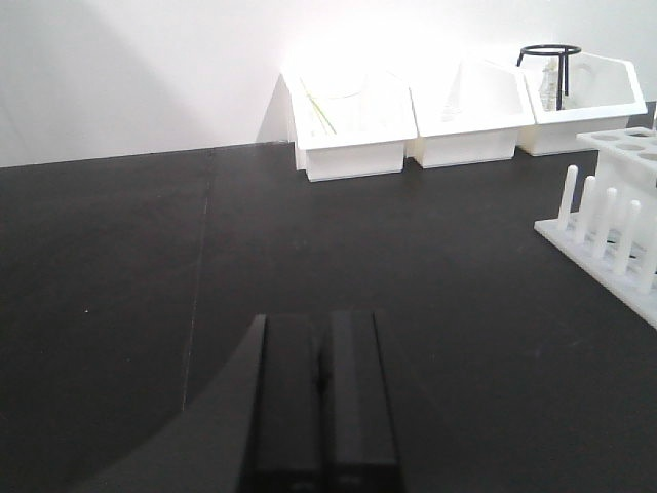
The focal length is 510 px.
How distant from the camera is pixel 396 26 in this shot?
80.9 cm

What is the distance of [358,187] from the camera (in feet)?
2.128

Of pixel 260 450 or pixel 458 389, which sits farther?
pixel 458 389

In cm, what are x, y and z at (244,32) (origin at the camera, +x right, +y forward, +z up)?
(-11.3, 77.8, 29.5)

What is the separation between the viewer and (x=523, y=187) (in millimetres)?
617

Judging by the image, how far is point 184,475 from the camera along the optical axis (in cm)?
6.3

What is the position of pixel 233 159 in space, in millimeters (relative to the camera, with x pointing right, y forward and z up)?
(-132, 783, 101)

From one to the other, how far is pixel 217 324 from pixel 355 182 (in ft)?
1.041

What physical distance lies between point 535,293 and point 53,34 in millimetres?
731

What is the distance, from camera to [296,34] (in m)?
0.791

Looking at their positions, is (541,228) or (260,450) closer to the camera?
(260,450)

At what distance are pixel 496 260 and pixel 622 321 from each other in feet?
0.383

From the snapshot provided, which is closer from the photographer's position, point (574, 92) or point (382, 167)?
point (382, 167)

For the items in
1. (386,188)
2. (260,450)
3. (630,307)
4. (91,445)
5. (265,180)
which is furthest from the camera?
(265,180)

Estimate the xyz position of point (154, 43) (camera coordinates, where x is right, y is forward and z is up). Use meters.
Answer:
(-0.248, 0.767, 0.274)

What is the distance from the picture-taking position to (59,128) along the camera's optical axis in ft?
2.630

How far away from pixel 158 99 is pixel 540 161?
578mm

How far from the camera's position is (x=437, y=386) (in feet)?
1.108

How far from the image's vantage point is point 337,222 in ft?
1.855

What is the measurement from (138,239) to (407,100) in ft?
1.231

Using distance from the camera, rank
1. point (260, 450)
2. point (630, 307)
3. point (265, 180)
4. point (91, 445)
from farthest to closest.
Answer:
point (265, 180) > point (630, 307) > point (91, 445) > point (260, 450)

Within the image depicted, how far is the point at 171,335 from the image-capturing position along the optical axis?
40.5 centimetres

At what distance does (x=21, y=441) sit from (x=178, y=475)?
32.4 centimetres
